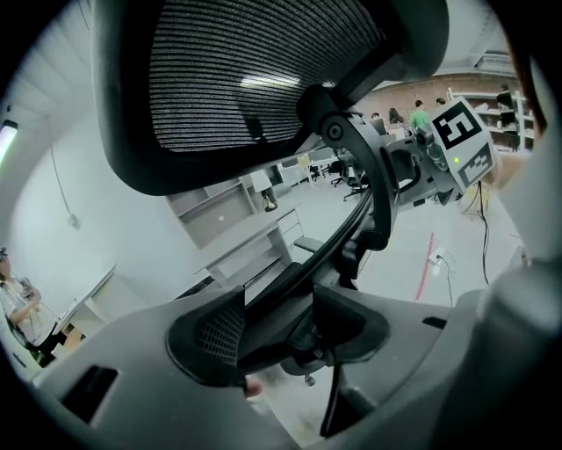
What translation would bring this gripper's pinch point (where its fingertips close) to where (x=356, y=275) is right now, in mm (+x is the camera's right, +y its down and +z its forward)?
(94, 17, 50)

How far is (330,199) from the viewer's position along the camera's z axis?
2617 millimetres

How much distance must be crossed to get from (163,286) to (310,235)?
1.858 meters

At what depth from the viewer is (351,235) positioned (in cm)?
16.5

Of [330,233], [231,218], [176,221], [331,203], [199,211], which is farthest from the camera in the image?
[331,203]

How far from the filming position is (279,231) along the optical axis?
1098mm

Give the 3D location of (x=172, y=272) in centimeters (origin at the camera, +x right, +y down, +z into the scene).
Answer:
(-100.7, 44.9, 98.9)

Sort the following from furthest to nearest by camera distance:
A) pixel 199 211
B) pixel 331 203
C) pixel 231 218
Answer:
pixel 331 203 > pixel 231 218 > pixel 199 211

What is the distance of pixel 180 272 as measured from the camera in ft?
3.378

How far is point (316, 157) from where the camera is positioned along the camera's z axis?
118.09 inches

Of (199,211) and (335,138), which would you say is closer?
(335,138)

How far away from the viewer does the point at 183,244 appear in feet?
3.190

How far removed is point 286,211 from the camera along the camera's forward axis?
1096 mm

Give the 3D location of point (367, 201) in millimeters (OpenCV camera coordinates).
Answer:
(133, -34, 181)

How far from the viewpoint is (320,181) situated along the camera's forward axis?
403.4cm

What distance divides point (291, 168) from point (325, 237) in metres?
3.438

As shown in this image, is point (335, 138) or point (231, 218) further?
point (231, 218)

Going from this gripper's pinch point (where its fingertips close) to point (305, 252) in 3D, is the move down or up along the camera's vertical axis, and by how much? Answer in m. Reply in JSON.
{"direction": "down", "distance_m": 0.251}

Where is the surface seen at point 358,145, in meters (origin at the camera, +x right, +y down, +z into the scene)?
(0.083, -0.084, 0.117)

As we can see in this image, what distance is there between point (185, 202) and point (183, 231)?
242 mm

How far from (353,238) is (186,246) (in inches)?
48.46

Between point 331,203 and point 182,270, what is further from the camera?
point 331,203

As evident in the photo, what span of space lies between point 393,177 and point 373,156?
0.046 metres

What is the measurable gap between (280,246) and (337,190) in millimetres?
2347

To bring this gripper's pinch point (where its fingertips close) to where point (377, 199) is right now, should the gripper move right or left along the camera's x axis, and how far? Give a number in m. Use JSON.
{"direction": "right", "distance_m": 0.101}

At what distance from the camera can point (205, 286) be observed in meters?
1.223

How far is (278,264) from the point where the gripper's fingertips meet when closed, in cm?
154.2
